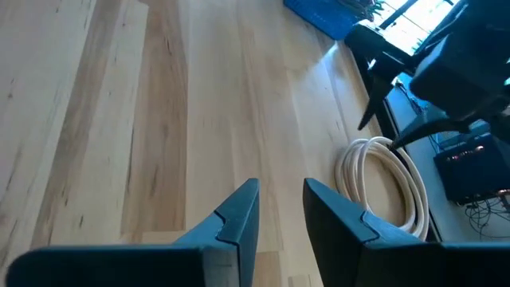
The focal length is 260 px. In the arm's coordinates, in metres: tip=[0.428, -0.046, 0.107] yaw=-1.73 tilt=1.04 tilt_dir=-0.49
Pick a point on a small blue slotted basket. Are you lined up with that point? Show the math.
Small blue slotted basket: at (328, 15)
Going straight down, the gripper lands at: (198, 244)
Offset right in the image ≈ 0.160 m
Offset up in the image ≈ 0.385 m
Image right, in the arm's axes = (cos(yaw), sin(yaw)) = (cos(-1.73), sin(-1.73)) = (-0.159, -0.987)
Image up, in the arm's axes = (-sin(yaw), cos(yaw)) = (0.987, -0.159)
Move = offset right · image right + offset up · image up = 0.160 · (-0.159, -0.987) + 0.385 · (0.987, -0.159) = (0.355, -0.219) m
New position = tip + move = (0.428, -0.046) + (0.355, -0.219) = (0.783, -0.265) m
Distance to move = √(0.355² + (-0.219)²) = 0.417 m
Lined up (within 0.02 m)? 0.417 ≥ 0.02, so no
